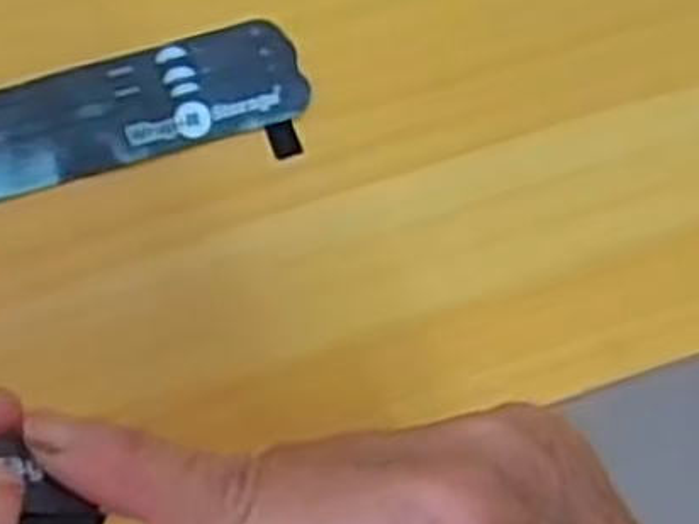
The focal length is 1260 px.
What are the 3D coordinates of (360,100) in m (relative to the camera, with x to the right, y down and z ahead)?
(0.004, -0.059, 0.465)

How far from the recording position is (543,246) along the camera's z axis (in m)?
0.459

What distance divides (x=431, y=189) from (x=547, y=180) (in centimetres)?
4.4

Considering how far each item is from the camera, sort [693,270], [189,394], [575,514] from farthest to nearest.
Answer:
[693,270] > [189,394] > [575,514]

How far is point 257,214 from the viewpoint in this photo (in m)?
0.442

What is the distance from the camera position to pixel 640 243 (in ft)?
1.530

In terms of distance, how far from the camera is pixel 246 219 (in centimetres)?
44.1

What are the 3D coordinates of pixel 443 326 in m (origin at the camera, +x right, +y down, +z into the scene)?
(0.032, 0.022, 0.439)

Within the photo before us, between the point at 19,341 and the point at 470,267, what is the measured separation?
159 mm

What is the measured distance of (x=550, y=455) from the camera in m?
0.251

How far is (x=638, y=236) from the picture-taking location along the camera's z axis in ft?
1.532

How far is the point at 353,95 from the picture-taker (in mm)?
465

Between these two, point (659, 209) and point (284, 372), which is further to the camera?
point (659, 209)

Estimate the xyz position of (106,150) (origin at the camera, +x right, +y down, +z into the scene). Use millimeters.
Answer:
(-87, -40, 444)

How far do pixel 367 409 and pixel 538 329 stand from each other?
6.7 cm

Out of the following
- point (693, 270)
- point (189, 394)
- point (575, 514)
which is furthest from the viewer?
point (693, 270)

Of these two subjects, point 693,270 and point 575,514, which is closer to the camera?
point 575,514

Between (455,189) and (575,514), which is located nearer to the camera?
(575,514)

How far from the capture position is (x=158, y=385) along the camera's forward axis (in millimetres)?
421

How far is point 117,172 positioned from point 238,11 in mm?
79

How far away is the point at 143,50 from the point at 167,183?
5.3 cm

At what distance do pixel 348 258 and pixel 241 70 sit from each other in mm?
81

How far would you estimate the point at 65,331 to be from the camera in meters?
0.423
